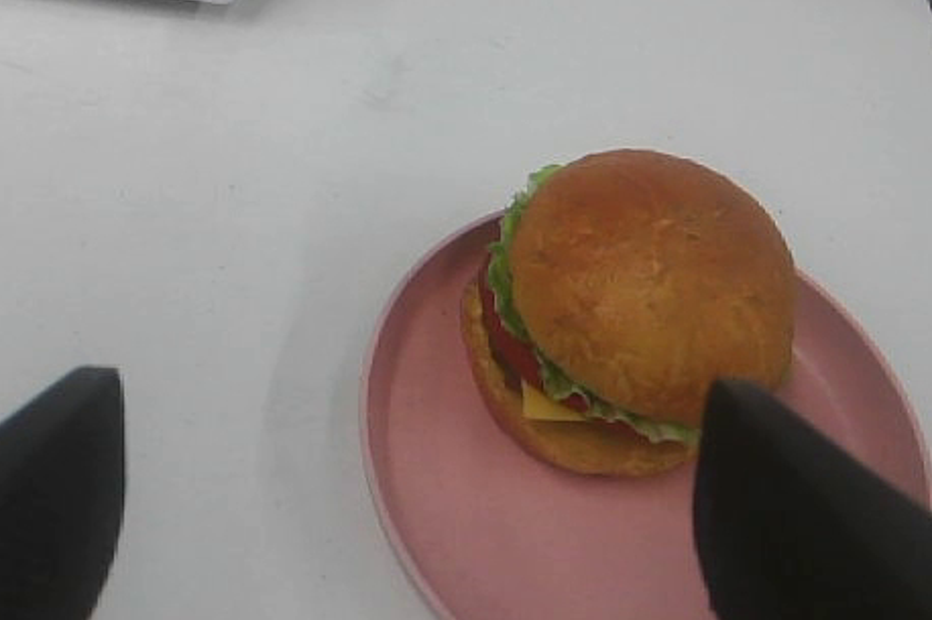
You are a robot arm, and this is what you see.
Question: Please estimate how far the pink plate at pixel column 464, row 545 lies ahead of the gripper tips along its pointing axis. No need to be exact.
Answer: 7 inches.

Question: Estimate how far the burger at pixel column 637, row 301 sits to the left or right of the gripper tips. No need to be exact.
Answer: Right by 3 inches.

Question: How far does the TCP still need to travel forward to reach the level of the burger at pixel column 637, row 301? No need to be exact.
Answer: 7 inches.

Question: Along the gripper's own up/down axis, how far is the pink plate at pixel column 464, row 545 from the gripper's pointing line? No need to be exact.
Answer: Down by 7 inches.

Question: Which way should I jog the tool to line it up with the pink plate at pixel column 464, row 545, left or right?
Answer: Right.

